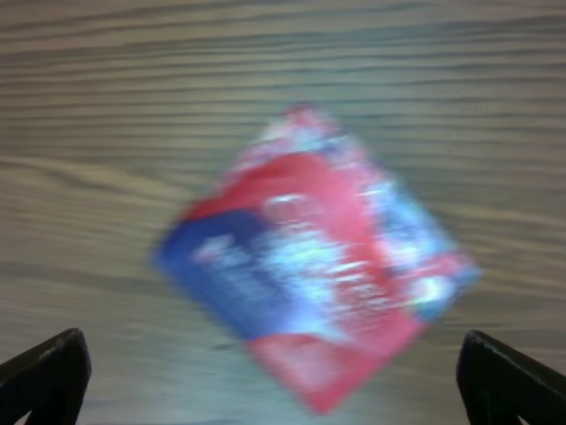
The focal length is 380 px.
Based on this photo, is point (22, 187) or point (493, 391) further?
point (22, 187)

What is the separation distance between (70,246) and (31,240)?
0.090 feet

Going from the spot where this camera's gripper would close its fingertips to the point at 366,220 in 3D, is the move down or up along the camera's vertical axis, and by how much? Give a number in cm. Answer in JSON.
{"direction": "up", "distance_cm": 3.1}

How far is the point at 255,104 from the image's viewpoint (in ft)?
0.79

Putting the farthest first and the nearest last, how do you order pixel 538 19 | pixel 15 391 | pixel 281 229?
1. pixel 538 19
2. pixel 281 229
3. pixel 15 391

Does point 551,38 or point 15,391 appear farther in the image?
point 551,38

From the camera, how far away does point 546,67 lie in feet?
0.77

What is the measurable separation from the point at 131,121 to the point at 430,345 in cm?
24.3

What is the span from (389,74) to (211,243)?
14.9cm

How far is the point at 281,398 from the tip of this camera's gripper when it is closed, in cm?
18.8

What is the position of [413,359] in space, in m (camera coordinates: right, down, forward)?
(0.086, 0.097, 0.255)

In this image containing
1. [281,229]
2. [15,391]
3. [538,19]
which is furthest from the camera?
[538,19]

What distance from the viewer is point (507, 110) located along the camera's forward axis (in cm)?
23.6

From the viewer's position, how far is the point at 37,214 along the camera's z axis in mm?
249

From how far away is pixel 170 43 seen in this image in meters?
0.24

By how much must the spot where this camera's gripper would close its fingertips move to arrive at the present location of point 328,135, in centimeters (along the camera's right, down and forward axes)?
(3.0, -8.1, 13.5)

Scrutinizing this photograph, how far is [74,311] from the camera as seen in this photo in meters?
0.26

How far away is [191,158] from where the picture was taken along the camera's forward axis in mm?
243

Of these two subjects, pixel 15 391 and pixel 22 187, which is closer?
pixel 15 391

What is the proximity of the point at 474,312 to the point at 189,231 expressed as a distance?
18.9 centimetres

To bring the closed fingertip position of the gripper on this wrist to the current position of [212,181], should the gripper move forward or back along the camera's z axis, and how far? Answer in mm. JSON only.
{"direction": "forward", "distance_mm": 150}

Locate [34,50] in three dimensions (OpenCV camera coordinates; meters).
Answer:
(-0.159, -0.104, 0.238)

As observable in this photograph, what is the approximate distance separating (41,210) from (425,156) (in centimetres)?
25.2

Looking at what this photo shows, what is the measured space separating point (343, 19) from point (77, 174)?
19.6 cm

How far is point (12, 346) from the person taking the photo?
260mm

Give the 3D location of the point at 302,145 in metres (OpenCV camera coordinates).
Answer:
(0.011, -0.036, 0.209)

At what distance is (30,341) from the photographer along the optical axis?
0.26 metres
